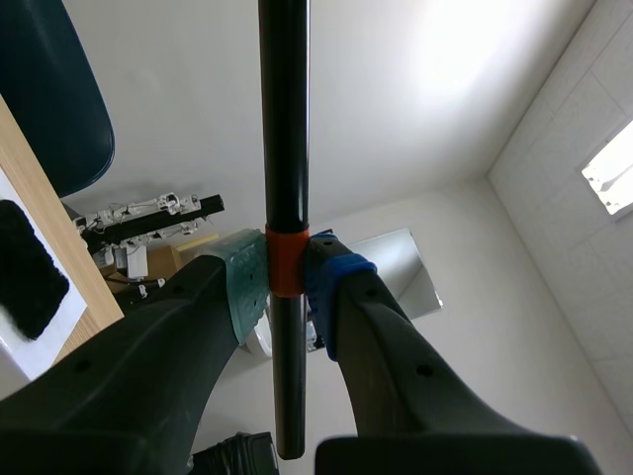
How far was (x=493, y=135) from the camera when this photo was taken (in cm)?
241.6

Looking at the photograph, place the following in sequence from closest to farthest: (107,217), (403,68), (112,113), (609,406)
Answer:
(112,113) → (403,68) → (107,217) → (609,406)

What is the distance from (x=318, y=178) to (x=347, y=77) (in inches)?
29.24

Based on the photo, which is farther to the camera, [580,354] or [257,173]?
[580,354]

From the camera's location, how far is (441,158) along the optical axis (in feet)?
8.193

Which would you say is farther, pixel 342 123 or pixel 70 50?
pixel 342 123

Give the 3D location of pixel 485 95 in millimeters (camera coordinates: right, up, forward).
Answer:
(851, 734, 2014)

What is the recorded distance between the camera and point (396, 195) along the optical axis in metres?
2.777

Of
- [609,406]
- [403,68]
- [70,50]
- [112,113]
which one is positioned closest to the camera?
[70,50]

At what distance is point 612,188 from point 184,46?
197.5 centimetres

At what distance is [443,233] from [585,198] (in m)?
0.946

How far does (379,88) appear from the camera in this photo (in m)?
1.722

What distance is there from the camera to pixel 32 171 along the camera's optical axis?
48.4 centimetres

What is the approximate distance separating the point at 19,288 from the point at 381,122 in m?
1.848

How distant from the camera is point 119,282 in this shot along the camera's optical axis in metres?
2.031

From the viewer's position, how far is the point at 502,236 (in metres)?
2.773

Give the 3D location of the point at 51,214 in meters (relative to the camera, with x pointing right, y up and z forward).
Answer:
(-0.356, 0.028, 0.502)

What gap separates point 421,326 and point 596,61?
1733mm

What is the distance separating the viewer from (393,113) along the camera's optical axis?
1918 millimetres

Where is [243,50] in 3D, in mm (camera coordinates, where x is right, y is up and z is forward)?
(-277, 646, 1346)

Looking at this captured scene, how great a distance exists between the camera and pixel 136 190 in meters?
1.851

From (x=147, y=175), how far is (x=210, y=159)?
0.959 feet
